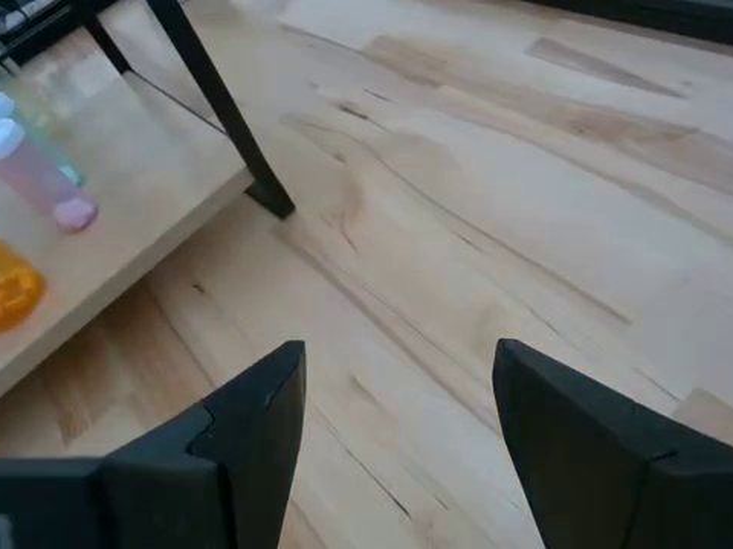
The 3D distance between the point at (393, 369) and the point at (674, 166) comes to seventeen centimetres.
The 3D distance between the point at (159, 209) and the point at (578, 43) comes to twenty-seven centimetres.
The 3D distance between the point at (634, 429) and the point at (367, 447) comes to fifteen centimetres.
